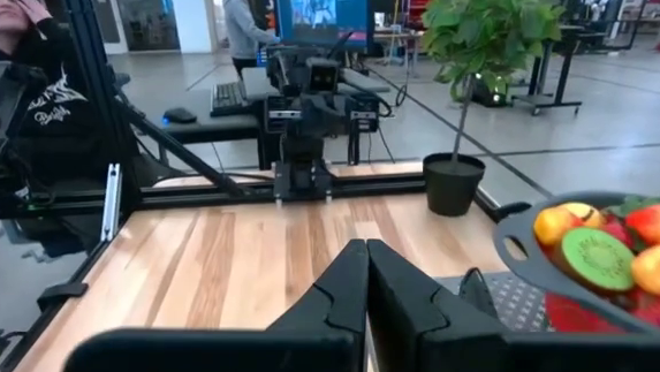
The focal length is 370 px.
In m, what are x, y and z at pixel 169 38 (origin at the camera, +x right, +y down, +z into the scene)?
(-2.183, -2.010, 5.103)

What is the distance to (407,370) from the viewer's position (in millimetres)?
66

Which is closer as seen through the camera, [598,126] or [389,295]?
[389,295]

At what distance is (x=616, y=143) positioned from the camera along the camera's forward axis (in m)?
3.545

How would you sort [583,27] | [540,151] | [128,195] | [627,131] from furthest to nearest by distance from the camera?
[583,27] → [627,131] → [540,151] → [128,195]

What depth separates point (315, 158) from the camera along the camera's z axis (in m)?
0.802

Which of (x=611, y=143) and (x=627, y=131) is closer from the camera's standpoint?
(x=611, y=143)

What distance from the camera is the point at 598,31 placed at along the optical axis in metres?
4.744

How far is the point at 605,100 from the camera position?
15.833 feet

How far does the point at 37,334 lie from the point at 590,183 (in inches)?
129.83

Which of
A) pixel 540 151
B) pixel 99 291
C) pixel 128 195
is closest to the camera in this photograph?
pixel 99 291

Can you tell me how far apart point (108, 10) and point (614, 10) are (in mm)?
6407

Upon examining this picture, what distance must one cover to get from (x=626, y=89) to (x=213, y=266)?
21.363 feet

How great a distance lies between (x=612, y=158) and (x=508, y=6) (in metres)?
3.456

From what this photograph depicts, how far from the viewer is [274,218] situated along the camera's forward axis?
2.472 feet

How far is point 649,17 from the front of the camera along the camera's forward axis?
16.135 feet

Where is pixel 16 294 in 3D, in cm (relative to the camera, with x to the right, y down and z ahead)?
(-148.2, 51.2, 174.9)

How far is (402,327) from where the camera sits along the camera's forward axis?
0.066m

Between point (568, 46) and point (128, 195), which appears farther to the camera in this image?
point (568, 46)

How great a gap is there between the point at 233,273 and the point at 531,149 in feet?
11.701

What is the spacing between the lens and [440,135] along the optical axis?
3.848 metres

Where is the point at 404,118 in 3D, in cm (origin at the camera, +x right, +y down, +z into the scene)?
(89.2, -80.8, 446.5)

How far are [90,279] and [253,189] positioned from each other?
1.156ft
